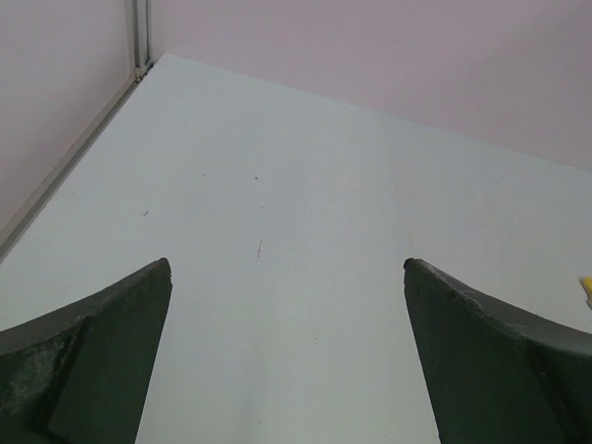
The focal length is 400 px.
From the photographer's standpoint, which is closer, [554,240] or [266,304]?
[266,304]

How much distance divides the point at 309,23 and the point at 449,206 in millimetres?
380

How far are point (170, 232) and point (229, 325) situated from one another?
13.6 centimetres

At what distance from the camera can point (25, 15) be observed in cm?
41.4

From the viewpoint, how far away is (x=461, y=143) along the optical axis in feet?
2.51

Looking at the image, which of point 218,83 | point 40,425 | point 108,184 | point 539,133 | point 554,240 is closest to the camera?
point 40,425

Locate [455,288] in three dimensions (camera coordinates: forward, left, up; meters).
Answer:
(0.116, -0.047, -0.019)

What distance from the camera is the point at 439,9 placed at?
0.63 metres

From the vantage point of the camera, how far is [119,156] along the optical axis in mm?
528

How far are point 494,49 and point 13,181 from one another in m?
0.73

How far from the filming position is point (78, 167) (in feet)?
1.63

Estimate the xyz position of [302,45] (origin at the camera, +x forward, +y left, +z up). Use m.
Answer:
(0.697, -0.011, 0.309)

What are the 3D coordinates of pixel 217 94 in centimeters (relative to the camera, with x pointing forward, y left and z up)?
(68.0, 13.4, 21.8)

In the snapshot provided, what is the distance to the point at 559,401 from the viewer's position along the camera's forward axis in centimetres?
6.5

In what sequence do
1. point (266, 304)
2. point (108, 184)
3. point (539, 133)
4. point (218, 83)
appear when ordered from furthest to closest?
point (539, 133) → point (218, 83) → point (108, 184) → point (266, 304)

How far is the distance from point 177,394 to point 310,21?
59.6cm

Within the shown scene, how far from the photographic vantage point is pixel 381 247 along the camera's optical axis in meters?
0.53

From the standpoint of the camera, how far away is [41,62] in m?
0.46

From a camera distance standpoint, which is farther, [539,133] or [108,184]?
[539,133]

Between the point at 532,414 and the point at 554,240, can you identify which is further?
the point at 554,240

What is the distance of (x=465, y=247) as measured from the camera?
22.30 inches

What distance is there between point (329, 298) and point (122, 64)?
21.06 inches

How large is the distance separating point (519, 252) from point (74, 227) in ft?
1.95
